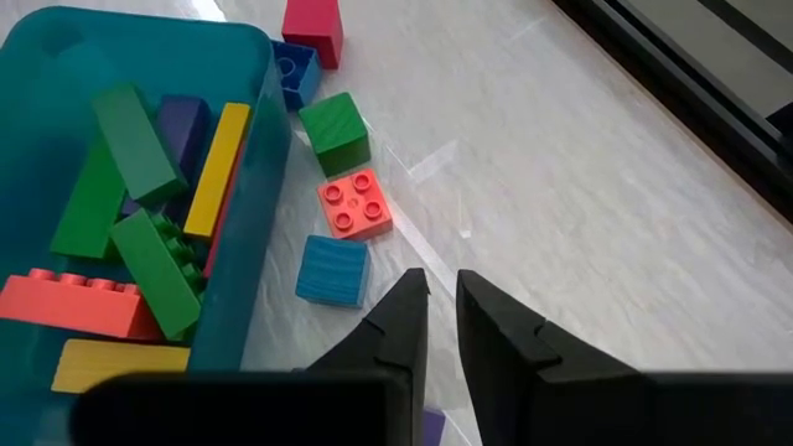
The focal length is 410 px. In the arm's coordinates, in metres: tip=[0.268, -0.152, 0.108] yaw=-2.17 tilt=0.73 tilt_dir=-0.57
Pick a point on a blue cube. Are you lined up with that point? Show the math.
Blue cube: at (331, 269)
Where the gripper would land, going straight down: (422, 335)
Gap right in the picture ≈ -0.044 m
Gap up in the picture ≈ 0.027 m
Picture right, in the arm's axes = (cos(yaw), sin(yaw)) = (cos(-2.17), sin(-2.17)) = (-0.564, -0.826)
Picture up, in the arm's axes = (-sin(yaw), cos(yaw)) = (0.826, -0.564)
Move = gap right × picture right + gap up × picture up = -0.044 × (-0.564, -0.826) + 0.027 × (0.826, -0.564) = (0.047, 0.021) m
New position = tip + move = (0.268, -0.152) + (0.047, 0.021) = (0.315, -0.131) m
Length of the move = √(0.047² + 0.021²) = 0.051 m
Lined up (within 0.02 m)? 0.051 ≥ 0.02, so no
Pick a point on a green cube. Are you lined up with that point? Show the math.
Green cube: at (335, 130)
Where the gripper would land, going straight down: (422, 335)
Gap right in the picture ≈ -0.047 m
Gap up in the picture ≈ 0.102 m
Picture right, in the arm's axes = (cos(yaw), sin(yaw)) = (cos(-2.17), sin(-2.17)) = (-0.564, -0.826)
Picture up, in the arm's axes = (-sin(yaw), cos(yaw)) = (0.826, -0.564)
Move = gap right × picture right + gap up × picture up = -0.047 × (-0.564, -0.826) + 0.102 × (0.826, -0.564) = (0.111, -0.019) m
New position = tip + move = (0.268, -0.152) + (0.111, -0.019) = (0.379, -0.171) m
Length of the move = √(0.111² + (-0.019)²) = 0.113 m
Lined up (within 0.02 m)? 0.113 ≥ 0.02, so no
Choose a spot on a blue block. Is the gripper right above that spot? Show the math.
Blue block: at (295, 68)
Where the gripper would land, going straight down: (422, 335)
Gap right in the picture ≈ -0.073 m
Gap up in the picture ≈ 0.146 m
Picture right, in the arm's axes = (cos(yaw), sin(yaw)) = (cos(-2.17), sin(-2.17)) = (-0.564, -0.826)
Picture up, in the arm's axes = (-sin(yaw), cos(yaw)) = (0.826, -0.564)
Move = gap right × picture right + gap up × picture up = -0.073 × (-0.564, -0.826) + 0.146 × (0.826, -0.564) = (0.162, -0.022) m
New position = tip + move = (0.268, -0.152) + (0.162, -0.022) = (0.430, -0.174) m
Length of the move = √(0.162² + (-0.022)²) = 0.163 m
Lined up (within 0.02 m)? 0.163 ≥ 0.02, so no
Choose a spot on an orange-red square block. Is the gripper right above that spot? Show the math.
Orange-red square block: at (356, 207)
Where the gripper would land, going straight down: (422, 335)
Gap right in the picture ≈ -0.035 m
Gap up in the picture ≈ 0.063 m
Picture right, in the arm's axes = (cos(yaw), sin(yaw)) = (cos(-2.17), sin(-2.17)) = (-0.564, -0.826)
Picture up, in the arm's axes = (-sin(yaw), cos(yaw)) = (0.826, -0.564)
Move = gap right × picture right + gap up × picture up = -0.035 × (-0.564, -0.826) + 0.063 × (0.826, -0.564) = (0.072, -0.007) m
New position = tip + move = (0.268, -0.152) + (0.072, -0.007) = (0.340, -0.159) m
Length of the move = √(0.072² + (-0.007)²) = 0.072 m
Lined up (within 0.02 m)? 0.072 ≥ 0.02, so no
